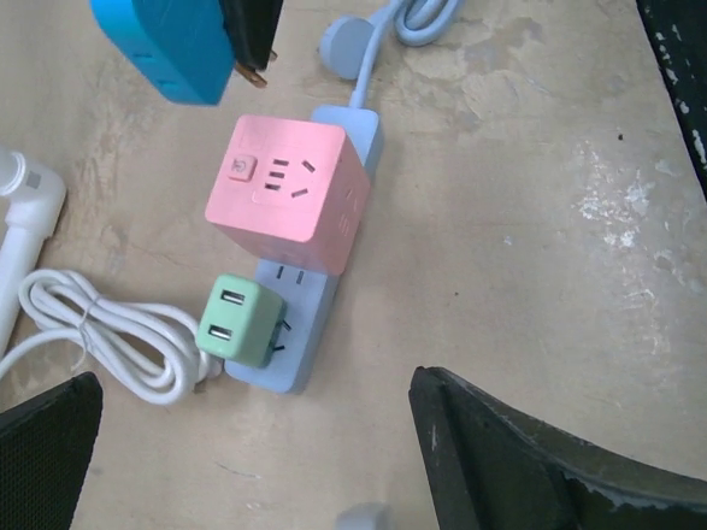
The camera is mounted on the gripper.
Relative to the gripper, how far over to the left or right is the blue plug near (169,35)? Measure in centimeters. 2.7 cm to the left
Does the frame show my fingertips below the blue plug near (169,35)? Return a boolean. true
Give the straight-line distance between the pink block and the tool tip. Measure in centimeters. ~11.5 cm
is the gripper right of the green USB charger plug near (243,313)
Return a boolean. true
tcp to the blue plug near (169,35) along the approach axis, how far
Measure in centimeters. ~7.4 cm
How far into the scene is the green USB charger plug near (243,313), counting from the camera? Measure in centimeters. ~24.7 cm
